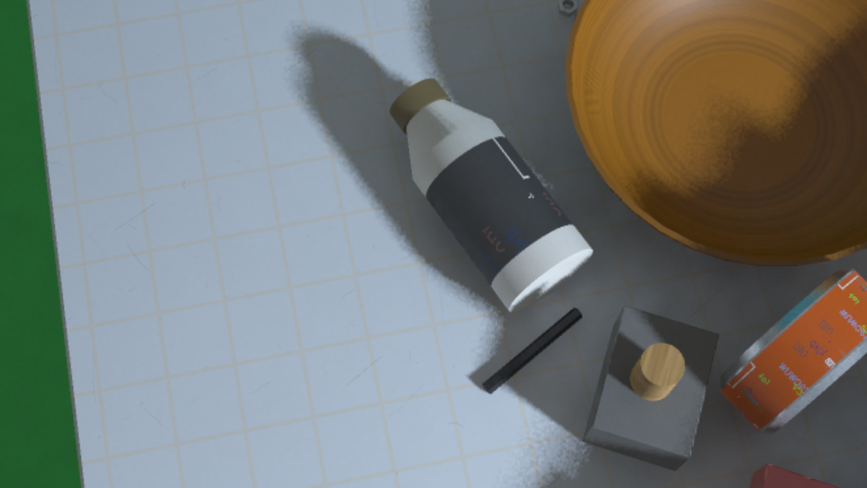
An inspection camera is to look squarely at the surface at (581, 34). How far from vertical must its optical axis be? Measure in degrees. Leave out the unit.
66
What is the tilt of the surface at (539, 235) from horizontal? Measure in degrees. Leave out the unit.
5
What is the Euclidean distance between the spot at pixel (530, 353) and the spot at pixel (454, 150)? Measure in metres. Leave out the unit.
0.109
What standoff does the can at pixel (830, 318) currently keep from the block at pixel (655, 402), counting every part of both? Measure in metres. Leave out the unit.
0.005
